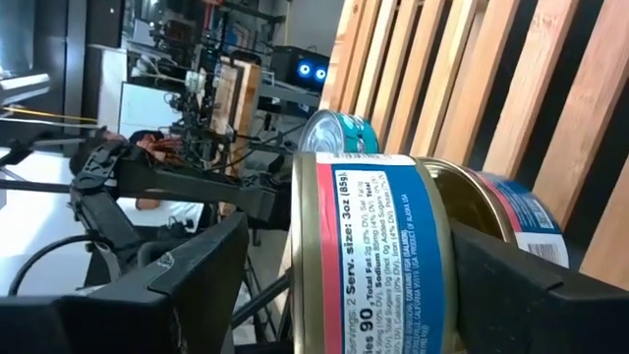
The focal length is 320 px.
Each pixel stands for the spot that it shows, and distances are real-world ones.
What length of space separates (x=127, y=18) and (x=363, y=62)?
175.43 inches

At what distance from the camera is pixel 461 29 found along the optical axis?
188mm

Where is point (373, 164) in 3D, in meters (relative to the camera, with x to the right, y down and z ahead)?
(0.019, -0.003, 0.100)

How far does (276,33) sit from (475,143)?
13.700 feet

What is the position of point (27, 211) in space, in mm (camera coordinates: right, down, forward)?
(-3019, 384, 3340)

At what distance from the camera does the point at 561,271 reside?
0.066 metres

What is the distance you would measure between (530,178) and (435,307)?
101mm

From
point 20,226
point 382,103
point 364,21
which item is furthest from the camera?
point 20,226

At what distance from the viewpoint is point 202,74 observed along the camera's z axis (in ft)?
6.384

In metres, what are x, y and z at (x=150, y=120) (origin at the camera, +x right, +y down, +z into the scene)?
(-2.005, -0.682, 3.936)

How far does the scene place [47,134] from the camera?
2025 millimetres

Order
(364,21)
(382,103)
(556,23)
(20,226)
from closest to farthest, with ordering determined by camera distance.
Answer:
(556,23) → (382,103) → (364,21) → (20,226)

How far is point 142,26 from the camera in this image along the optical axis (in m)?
3.519

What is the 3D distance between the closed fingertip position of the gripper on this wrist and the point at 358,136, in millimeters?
142

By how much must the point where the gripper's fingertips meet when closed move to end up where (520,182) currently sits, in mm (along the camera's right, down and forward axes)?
(88, -15, 42)

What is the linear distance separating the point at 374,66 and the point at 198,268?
0.238 metres

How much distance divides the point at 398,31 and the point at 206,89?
6.831ft

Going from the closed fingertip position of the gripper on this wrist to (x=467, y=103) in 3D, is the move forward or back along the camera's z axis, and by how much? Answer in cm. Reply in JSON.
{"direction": "forward", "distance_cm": 7.0}

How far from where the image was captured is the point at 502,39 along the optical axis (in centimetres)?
16.6

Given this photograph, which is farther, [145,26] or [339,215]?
[145,26]

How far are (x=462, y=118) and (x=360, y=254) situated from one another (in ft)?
0.436

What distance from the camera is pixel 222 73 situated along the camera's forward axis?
2121 mm

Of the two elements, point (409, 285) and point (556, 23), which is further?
point (556, 23)

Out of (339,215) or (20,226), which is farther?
(20,226)

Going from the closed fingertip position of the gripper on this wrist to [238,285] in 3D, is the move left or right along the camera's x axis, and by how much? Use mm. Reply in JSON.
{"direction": "left", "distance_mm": 33}

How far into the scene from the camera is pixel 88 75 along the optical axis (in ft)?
12.284

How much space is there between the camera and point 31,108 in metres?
3.599
